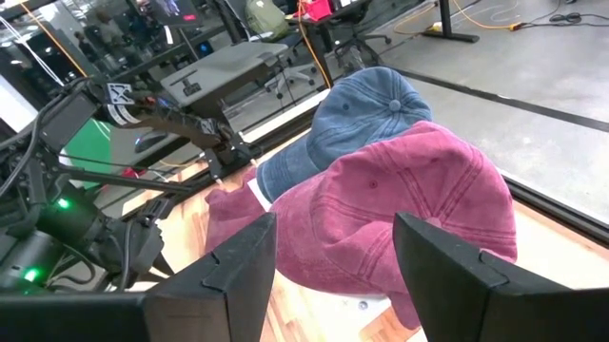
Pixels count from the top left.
If this photo were rotated 180 degrees, which side of the maroon cap near column 420, row 174 would the brim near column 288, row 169 be on: right or left?
=> right
Pick the item nearer the photo's right edge: the maroon cap near column 420, row 174 or the brim?
=> the maroon cap
Scanning the camera image from right to left, does the blue hat show up earlier than the gripper?
=> yes
